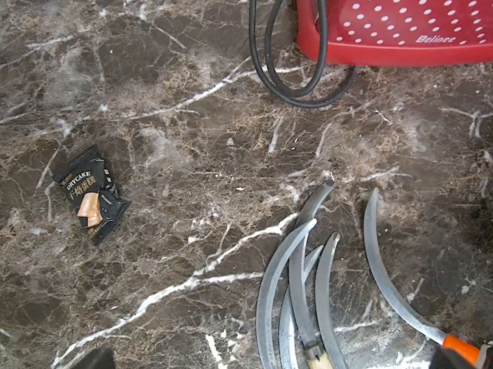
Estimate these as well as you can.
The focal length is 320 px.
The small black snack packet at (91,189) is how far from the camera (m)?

About 0.309 meters.

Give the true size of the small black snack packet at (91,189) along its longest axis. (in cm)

Best guess, 7.6 centimeters.

